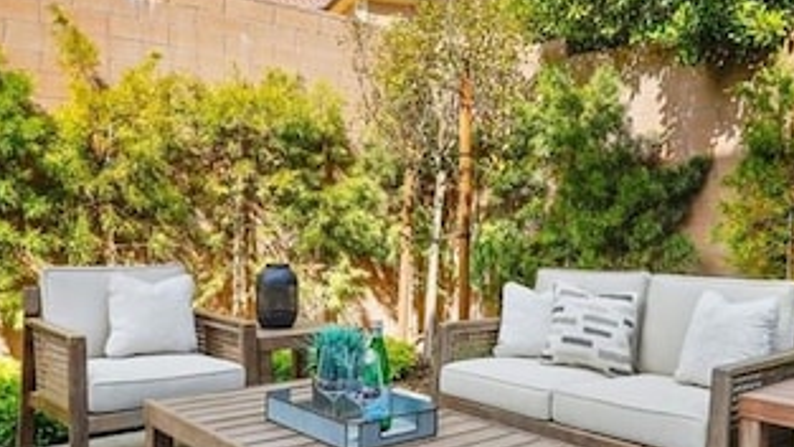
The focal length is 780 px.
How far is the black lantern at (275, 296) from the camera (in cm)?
428.1
